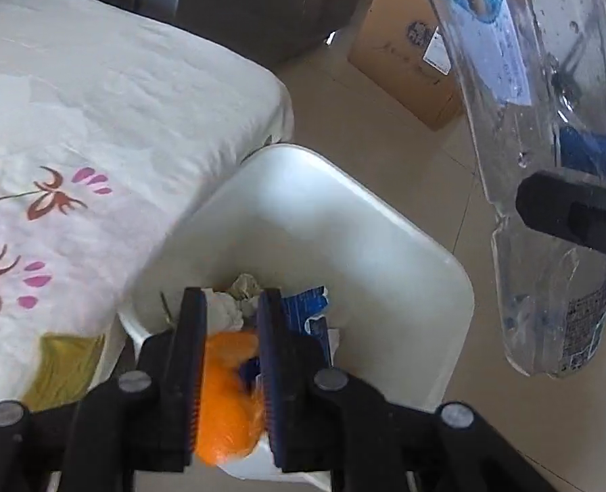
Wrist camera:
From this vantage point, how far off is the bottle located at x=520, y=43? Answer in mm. Roughly 93 millimetres.
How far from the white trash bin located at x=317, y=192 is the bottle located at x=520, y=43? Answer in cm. Approximately 28.3 centimetres.
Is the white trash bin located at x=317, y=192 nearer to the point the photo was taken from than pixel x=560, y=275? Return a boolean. False
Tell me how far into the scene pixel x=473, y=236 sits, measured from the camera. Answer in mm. That's 827 millimetres.
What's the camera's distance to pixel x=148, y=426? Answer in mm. About 70 millimetres from the camera.
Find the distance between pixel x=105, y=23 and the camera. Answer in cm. Looks like 29.9 centimetres.
